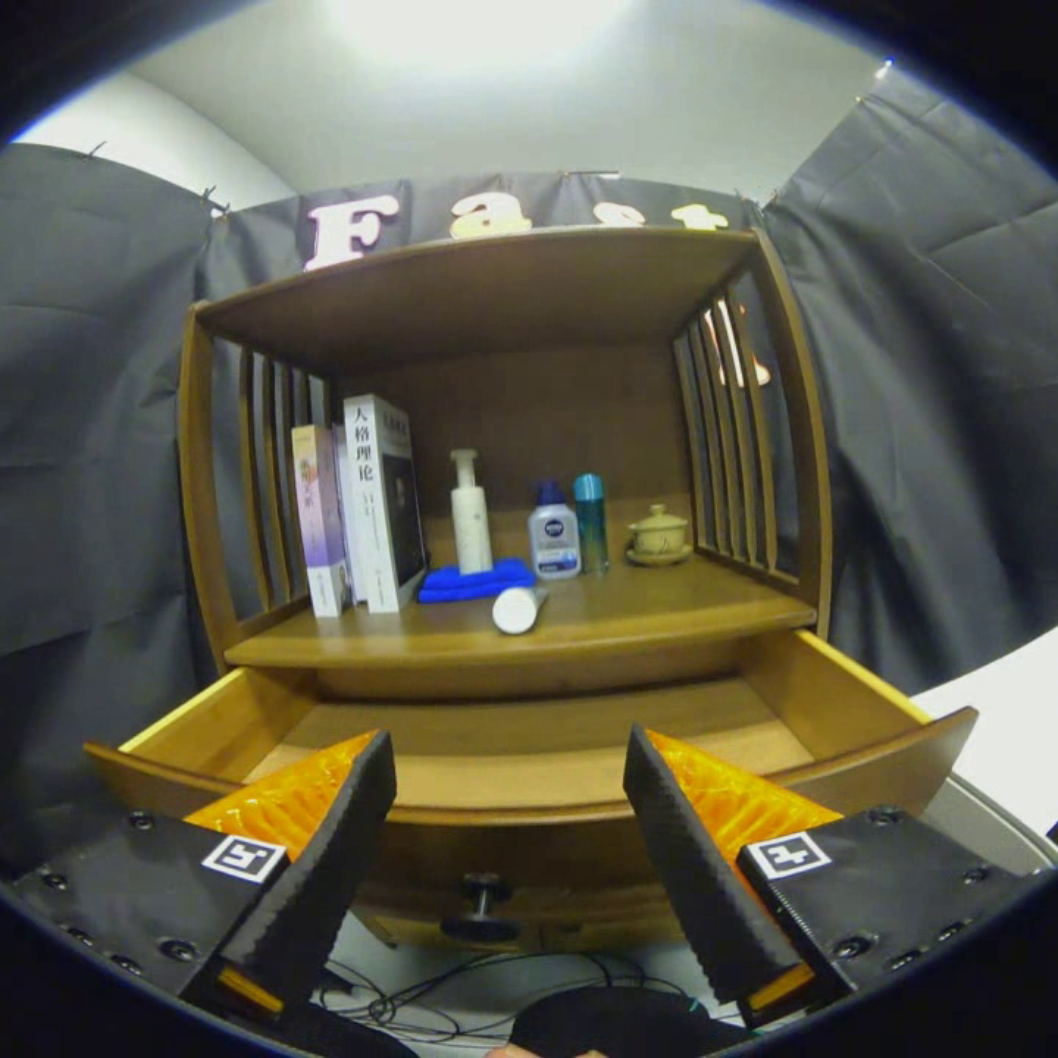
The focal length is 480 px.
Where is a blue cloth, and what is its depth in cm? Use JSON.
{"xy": [443, 589], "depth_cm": 53.9}
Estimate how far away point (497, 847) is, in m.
0.161
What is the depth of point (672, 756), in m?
0.121
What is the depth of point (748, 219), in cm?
112.8
